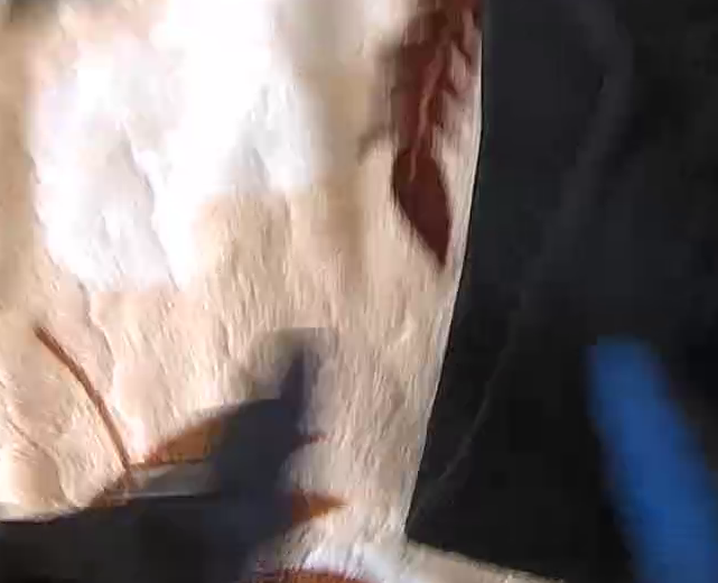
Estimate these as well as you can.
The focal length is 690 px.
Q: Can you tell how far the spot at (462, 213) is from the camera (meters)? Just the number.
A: 0.162
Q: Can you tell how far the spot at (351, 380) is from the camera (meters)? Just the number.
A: 0.151
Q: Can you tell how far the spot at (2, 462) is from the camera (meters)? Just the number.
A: 0.154
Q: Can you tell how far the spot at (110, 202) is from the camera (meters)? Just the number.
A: 0.171
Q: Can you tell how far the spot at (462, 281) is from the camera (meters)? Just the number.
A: 0.156
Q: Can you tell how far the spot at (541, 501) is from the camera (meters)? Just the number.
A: 0.135
